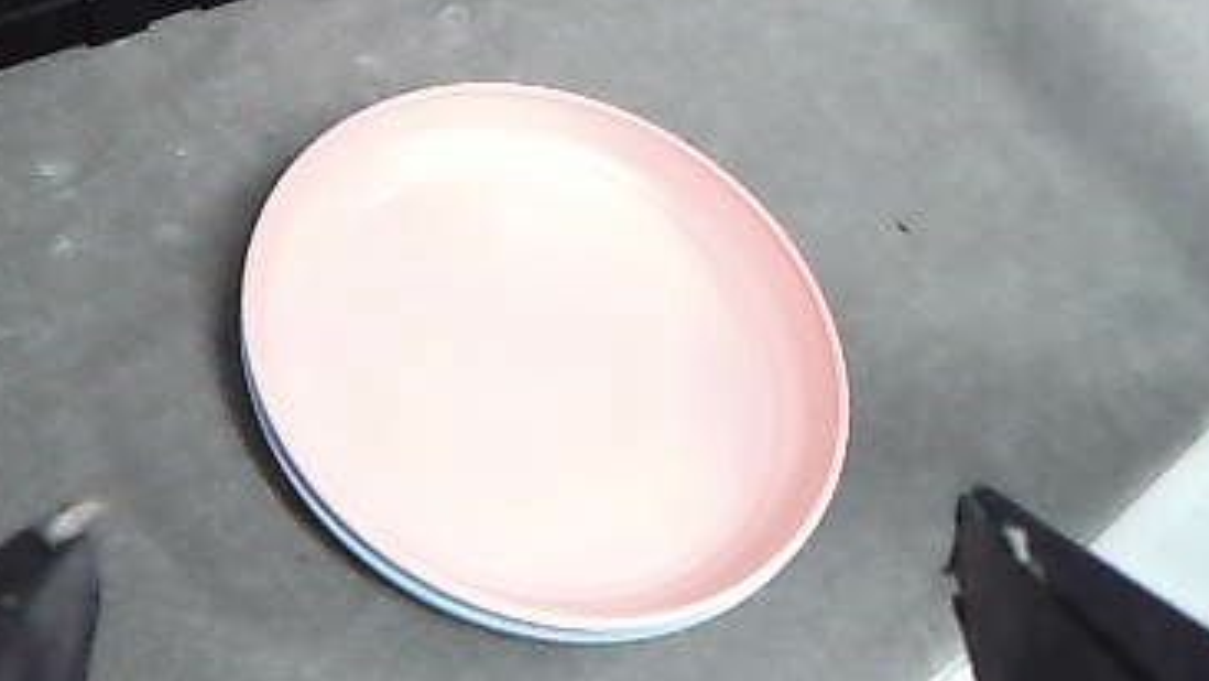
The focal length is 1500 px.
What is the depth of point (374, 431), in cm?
46.9
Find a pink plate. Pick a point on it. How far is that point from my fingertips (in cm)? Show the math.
Where the fingertips would meet: at (542, 544), depth ~ 12.3 cm
Pink plate: at (546, 355), depth ~ 50.7 cm
Ahead = object depth - fingertip depth = 50.7 - 12.3 = 38.4 cm
Right of the fingertips ~ 0.4 cm
Down from the fingertips ~ 2.8 cm
Total distance = sqrt(ahead**2 + right**2 + down**2) = sqrt(38.4**2 + 0.4**2 + 2.8**2) = 38.5 cm
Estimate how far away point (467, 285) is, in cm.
51.5
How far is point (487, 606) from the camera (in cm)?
43.4
